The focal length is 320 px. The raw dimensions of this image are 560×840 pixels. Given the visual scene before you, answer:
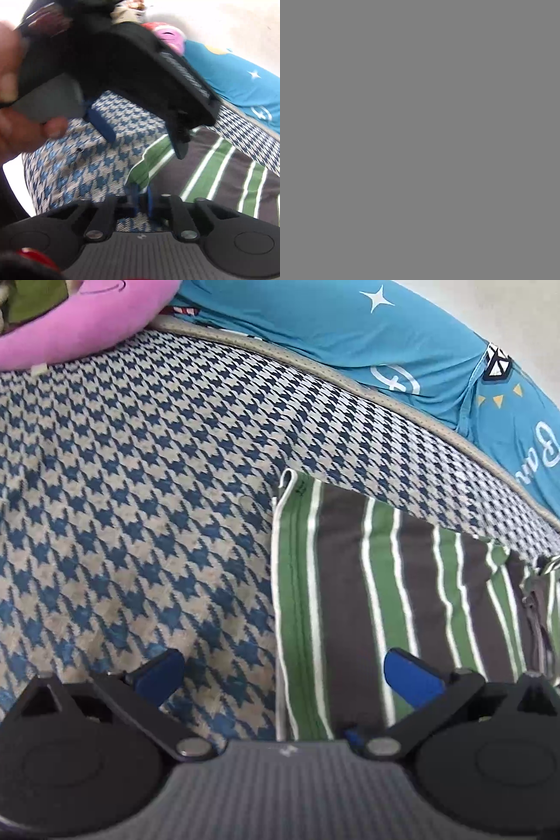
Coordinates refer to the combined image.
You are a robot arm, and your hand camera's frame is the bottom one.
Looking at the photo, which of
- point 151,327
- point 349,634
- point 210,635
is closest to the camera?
point 210,635

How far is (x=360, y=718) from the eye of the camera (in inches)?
6.78

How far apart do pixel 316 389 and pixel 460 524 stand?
23.6 centimetres

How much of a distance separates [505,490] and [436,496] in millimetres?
207

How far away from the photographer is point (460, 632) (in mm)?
238

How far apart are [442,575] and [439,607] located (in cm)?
3.6

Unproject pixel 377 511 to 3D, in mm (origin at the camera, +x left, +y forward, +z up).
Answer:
(-82, 261, 42)

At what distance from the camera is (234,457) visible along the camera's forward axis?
0.850ft

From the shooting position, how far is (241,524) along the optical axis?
22.2 cm

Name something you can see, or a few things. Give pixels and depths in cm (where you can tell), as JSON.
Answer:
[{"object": "houndstooth bed cover", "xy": [109, 521], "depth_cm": 19.3}, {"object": "pink moon-shaped plush", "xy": [65, 327]}, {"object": "stuffed rabbit", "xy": [9, 305]}]

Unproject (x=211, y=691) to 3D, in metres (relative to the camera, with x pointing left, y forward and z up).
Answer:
(0.037, 0.160, -0.070)

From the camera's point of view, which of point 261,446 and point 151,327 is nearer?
point 261,446

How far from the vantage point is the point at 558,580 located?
27.8 cm

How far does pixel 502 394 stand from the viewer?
364mm

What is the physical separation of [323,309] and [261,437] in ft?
0.863

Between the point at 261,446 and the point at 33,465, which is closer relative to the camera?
the point at 33,465

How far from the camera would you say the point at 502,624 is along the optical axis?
254 millimetres

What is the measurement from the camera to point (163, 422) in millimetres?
255
